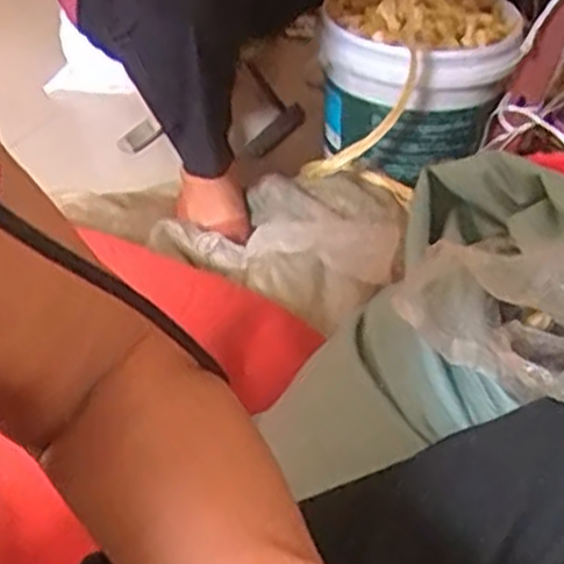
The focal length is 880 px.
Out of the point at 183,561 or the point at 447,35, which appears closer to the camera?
the point at 183,561

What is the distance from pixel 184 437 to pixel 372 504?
0.139 meters

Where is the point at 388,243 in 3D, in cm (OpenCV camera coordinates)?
(11.6, -4.1, 94.8)

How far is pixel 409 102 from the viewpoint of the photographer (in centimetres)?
112.1

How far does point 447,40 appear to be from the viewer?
1.126 m

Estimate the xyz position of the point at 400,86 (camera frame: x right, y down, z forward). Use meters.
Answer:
(0.146, -0.239, 1.079)

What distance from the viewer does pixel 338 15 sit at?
1.164 m

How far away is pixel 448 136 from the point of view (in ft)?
3.733

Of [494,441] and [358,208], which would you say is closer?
[494,441]

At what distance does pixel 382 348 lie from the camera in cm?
59.5

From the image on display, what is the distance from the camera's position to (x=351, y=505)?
426mm

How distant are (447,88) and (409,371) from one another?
644mm

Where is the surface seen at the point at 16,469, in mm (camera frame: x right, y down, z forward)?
(-249, 176, 825)

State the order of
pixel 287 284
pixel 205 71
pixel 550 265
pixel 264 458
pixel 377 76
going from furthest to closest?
pixel 377 76, pixel 287 284, pixel 205 71, pixel 550 265, pixel 264 458

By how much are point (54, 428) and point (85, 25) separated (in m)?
0.914

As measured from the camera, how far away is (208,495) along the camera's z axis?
1.006ft

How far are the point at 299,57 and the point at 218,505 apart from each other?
150.8 cm

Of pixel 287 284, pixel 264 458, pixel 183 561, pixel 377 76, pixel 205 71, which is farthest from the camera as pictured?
pixel 377 76

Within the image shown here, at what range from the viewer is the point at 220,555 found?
0.293 m

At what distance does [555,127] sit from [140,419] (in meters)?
0.869

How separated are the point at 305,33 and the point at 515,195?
4.031 ft

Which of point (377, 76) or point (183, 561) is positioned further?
point (377, 76)

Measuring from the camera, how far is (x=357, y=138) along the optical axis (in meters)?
1.155
